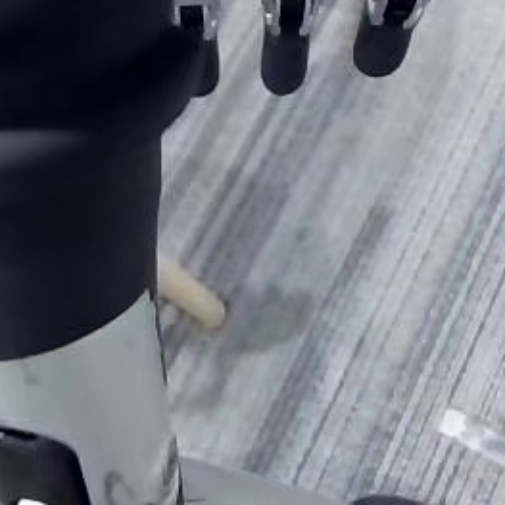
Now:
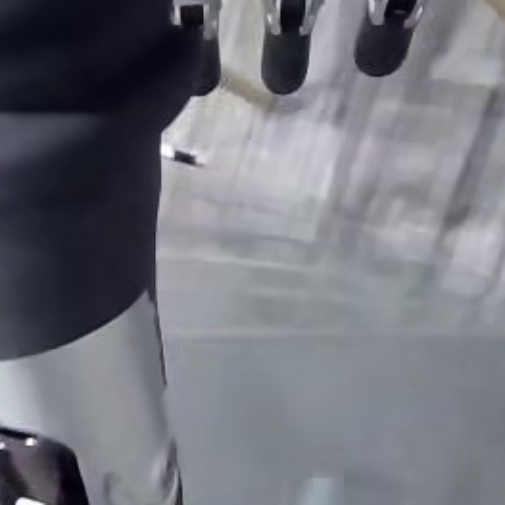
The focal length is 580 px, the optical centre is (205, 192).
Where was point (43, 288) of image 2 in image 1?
on the gripper
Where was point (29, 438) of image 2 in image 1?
on the gripper
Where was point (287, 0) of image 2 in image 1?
on the gripper
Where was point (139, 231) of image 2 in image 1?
on the gripper
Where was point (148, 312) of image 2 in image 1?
on the gripper
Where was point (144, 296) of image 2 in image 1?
on the gripper
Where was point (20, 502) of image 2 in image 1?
on the gripper
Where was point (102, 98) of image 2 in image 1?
on the gripper
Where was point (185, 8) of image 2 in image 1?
on the gripper
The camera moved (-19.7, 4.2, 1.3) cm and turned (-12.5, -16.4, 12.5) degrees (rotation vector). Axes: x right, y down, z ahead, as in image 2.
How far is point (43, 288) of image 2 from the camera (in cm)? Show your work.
Match in image 1: it moves with the camera, so can't triangulate
Depth ~ 5.6 cm
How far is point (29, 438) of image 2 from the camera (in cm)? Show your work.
Match in image 1: it moves with the camera, so can't triangulate
Depth ~ 6.2 cm
